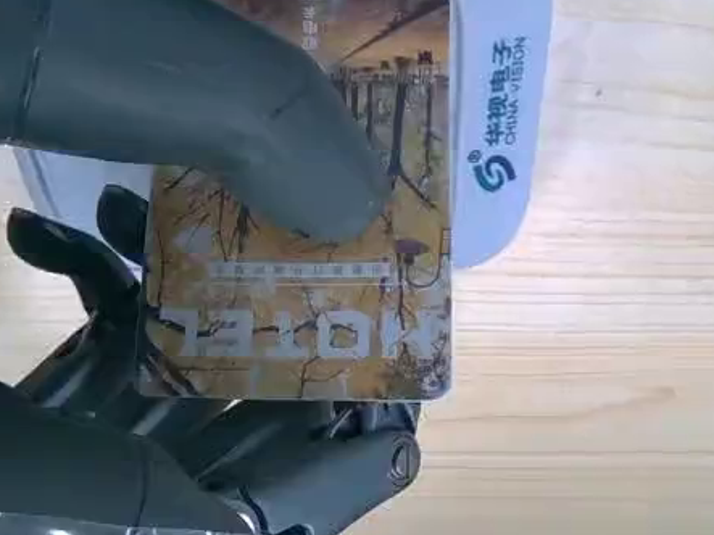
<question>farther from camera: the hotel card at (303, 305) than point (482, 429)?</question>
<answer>No</answer>
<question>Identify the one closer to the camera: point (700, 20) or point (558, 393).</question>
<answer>point (700, 20)</answer>
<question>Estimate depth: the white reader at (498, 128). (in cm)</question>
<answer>20.3</answer>
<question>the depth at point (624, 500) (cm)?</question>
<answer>29.3</answer>
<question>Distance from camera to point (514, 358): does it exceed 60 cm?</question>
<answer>No</answer>
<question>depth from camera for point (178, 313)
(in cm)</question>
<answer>12.1</answer>
